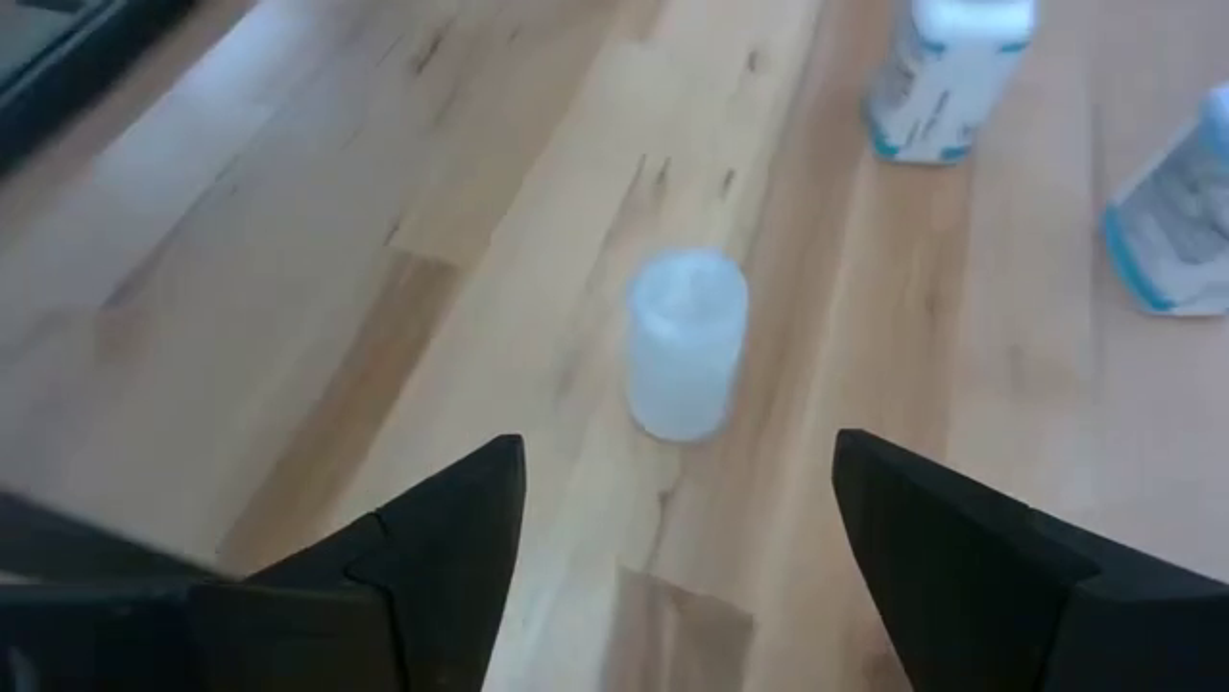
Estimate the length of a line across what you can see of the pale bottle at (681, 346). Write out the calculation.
Actual size ≈ 3.0 cm
Edges: (626, 346), (742, 346)
Size in the image = 742 - 626 = 116 px
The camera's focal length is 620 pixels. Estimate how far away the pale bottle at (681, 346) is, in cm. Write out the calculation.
Depth = focal length × actual size / size in the image = 620 × 3.0 / 116 = 16.0 cm
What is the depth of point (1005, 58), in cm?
21.0
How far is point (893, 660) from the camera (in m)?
0.166
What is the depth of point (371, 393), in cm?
21.6
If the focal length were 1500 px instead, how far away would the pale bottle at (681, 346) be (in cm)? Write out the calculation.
Depth = focal length × actual size / size in the image = 1500 × 3.0 / 116 = 38.8 cm
